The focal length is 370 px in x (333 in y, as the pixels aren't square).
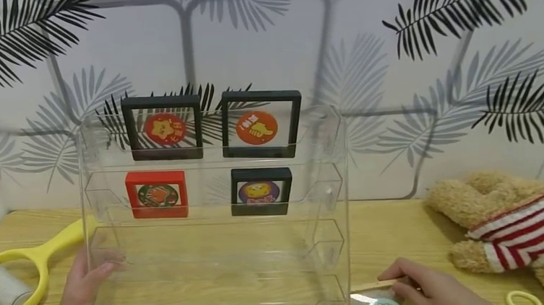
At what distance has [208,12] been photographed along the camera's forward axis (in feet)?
1.649

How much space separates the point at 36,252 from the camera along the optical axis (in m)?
0.485

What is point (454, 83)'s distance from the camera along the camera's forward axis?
2.079ft

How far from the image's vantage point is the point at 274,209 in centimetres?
47.5

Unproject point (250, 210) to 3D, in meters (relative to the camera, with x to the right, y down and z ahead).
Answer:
(-0.027, 0.081, 0.468)

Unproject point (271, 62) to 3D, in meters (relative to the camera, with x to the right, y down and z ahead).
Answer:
(-0.003, -0.143, 0.559)

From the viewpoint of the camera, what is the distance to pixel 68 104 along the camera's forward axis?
0.538 meters

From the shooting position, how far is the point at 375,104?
24.69 inches

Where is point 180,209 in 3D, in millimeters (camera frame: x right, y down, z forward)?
(-116, 80, 460)

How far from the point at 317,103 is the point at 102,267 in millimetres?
409

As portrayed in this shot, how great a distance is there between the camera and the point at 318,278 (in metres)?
0.556

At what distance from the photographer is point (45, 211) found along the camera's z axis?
0.645 metres

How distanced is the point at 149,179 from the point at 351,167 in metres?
0.388

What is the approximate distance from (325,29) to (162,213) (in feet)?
1.172

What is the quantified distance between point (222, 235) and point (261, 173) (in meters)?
0.222

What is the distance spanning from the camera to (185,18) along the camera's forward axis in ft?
1.657
